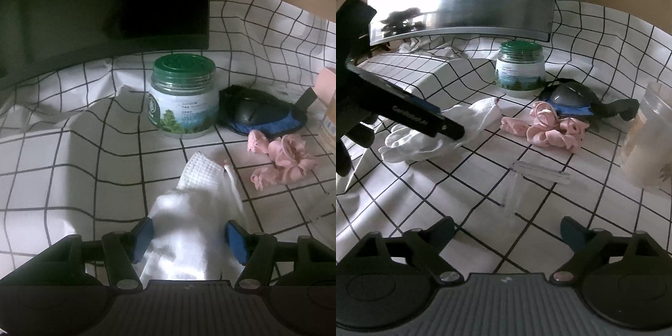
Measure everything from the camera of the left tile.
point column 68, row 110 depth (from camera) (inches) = 11
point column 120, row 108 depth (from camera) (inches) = 10
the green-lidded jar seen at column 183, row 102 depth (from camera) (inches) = 8
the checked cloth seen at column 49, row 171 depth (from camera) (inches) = 6
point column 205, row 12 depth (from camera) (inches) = 7
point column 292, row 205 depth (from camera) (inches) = 7
